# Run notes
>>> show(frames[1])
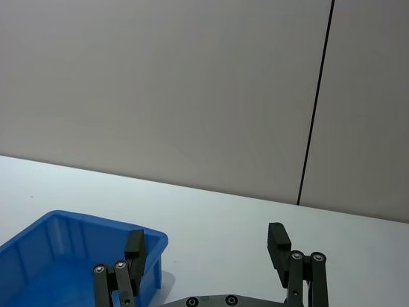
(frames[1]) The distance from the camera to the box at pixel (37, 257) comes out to 14.5in.
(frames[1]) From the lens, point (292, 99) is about 20.0in away.
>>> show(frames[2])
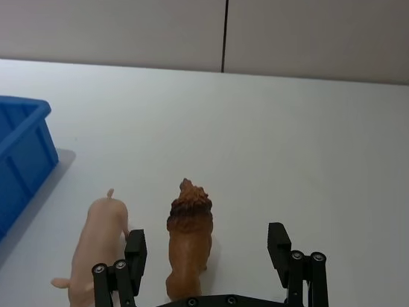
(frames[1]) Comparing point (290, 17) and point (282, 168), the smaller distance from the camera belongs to point (290, 17).
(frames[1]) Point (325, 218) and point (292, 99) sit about 8.7in from each other.
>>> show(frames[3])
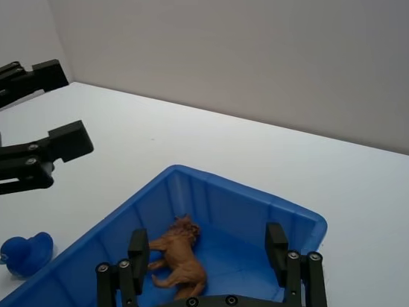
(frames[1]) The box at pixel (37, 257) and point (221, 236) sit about 10.5in from each other.
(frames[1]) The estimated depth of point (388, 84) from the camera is 18.1in.
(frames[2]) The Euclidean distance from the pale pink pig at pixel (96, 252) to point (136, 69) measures 15.3in.
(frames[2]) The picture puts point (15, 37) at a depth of 20.5in.
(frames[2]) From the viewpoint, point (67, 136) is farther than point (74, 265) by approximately 7.1in.
